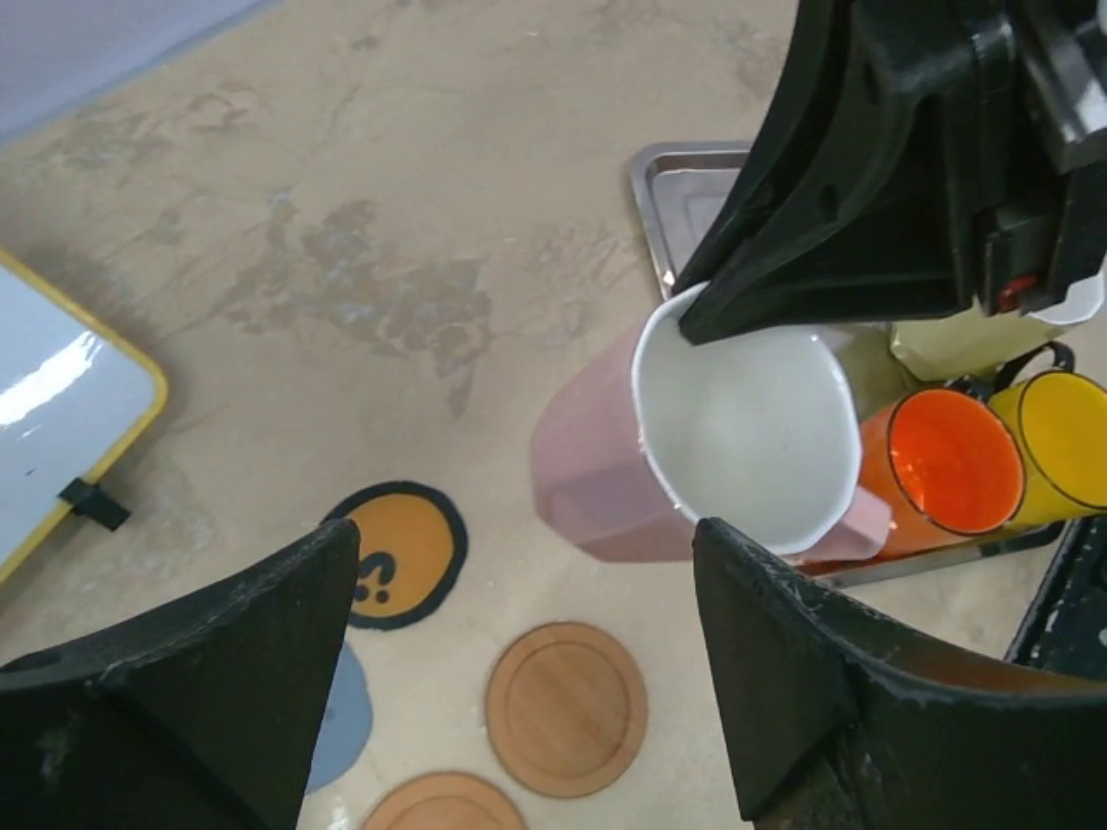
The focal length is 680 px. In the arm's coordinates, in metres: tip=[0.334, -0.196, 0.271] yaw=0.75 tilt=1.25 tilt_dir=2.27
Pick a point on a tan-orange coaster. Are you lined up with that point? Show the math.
Tan-orange coaster: at (566, 690)
Where the gripper would land if lowered vertically: (475, 644)
Gap right in the image ≈ 0.051 m
Gap up in the image ≈ -0.024 m
Image right, in the arm's axes = (cos(yaw), sin(yaw)) = (cos(0.75), sin(0.75)) = (0.732, 0.682)
Image up, in the arm's axes = (-sin(yaw), cos(yaw)) = (-0.682, 0.732)
Move = gap right × image right + gap up × image up = 0.051 × (0.732, 0.682) + (-0.024) × (-0.682, 0.732) = (0.054, 0.017) m
Goal = tip + move = (0.334, -0.196) + (0.054, 0.017) = (0.388, -0.179) m
Distance to move = √(0.054² + 0.017²) = 0.057 m
Lined up (within 0.02 m)? 0.057 ≥ 0.02, so no
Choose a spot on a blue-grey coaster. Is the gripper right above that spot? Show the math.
Blue-grey coaster: at (348, 718)
Where the gripper would land if lowered vertically: (475, 644)
Gap right in the image ≈ -0.065 m
Gap up in the image ≈ -0.039 m
Image right, in the arm's axes = (cos(yaw), sin(yaw)) = (cos(0.75), sin(0.75)) = (0.732, 0.682)
Image up, in the arm's axes = (-sin(yaw), cos(yaw)) = (-0.682, 0.732)
Move = gap right × image right + gap up × image up = -0.065 × (0.732, 0.682) + (-0.039) × (-0.682, 0.732) = (-0.021, -0.073) m
Goal = tip + move = (0.334, -0.196) + (-0.021, -0.073) = (0.313, -0.269) m
Distance to move = √((-0.021)² + (-0.073)²) = 0.076 m
Lined up (within 0.02 m)? 0.076 ≥ 0.02, so no
